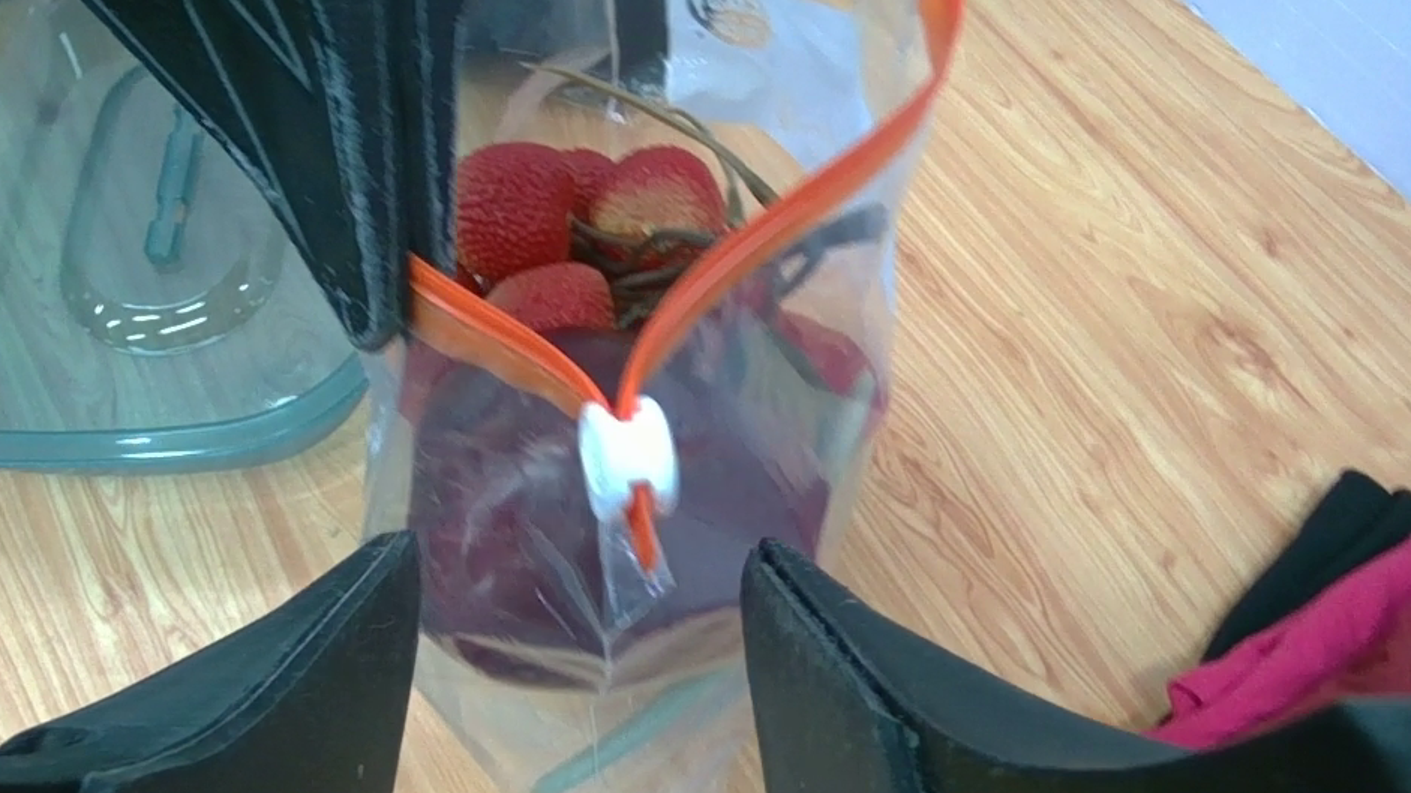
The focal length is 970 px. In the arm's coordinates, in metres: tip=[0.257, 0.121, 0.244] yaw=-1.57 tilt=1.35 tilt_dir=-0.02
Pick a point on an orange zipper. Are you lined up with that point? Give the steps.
Orange zipper: pixel (459, 323)
Going straight down, the gripper lands at: (573, 563)
Error right in the image ≈ -0.019 m
Error up in the image ≈ 0.027 m
Image right, in the arm's axes = (cos(yaw), sin(yaw)) = (cos(-1.57), sin(-1.57)) = (0.001, -1.000)
Image up, in the arm's axes = (-sin(yaw), cos(yaw)) = (1.000, 0.001)
Move = error right × image right + error up × image up = -0.019 × (0.001, -1.000) + 0.027 × (1.000, 0.001) = (0.027, 0.019) m
Target = tip + move = (0.257, 0.121) + (0.027, 0.019) = (0.284, 0.140) m
Distance to move = √(0.027² + 0.019²) = 0.033 m
Lined up (within 0.02 m)? 0.033 ≥ 0.02, so no
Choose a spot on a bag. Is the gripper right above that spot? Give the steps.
Bag: pixel (632, 375)
Going straight down, the gripper lands at: (573, 563)
Error right in the image ≈ 0.004 m
Error up in the image ≈ 0.016 m
Image right, in the arm's axes = (cos(yaw), sin(yaw)) = (cos(-1.57), sin(-1.57)) = (0.001, -1.000)
Image up, in the arm's axes = (-sin(yaw), cos(yaw)) = (1.000, 0.001)
Move = error right × image right + error up × image up = 0.004 × (0.001, -1.000) + 0.016 × (1.000, 0.001) = (0.016, -0.004) m
Target = tip + move = (0.257, 0.121) + (0.016, -0.004) = (0.273, 0.117) m
Distance to move = √(0.016² + (-0.004)²) = 0.016 m
Lined up (within 0.02 m)? 0.016 < 0.02, so yes
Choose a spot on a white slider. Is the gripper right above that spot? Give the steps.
White slider: pixel (626, 450)
Going straight down, the gripper lands at: (573, 563)
Error right in the image ≈ 0.004 m
Error up in the image ≈ 0.006 m
Image right, in the arm's axes = (cos(yaw), sin(yaw)) = (cos(-1.57), sin(-1.57)) = (0.001, -1.000)
Image up, in the arm's axes = (-sin(yaw), cos(yaw)) = (1.000, 0.001)
Move = error right × image right + error up × image up = 0.004 × (0.001, -1.000) + 0.006 × (1.000, 0.001) = (0.006, -0.004) m
Target = tip + move = (0.257, 0.121) + (0.006, -0.004) = (0.263, 0.117) m
Distance to move = √(0.006² + (-0.004)²) = 0.007 m
Lined up (within 0.02 m)? 0.007 < 0.02, so yes
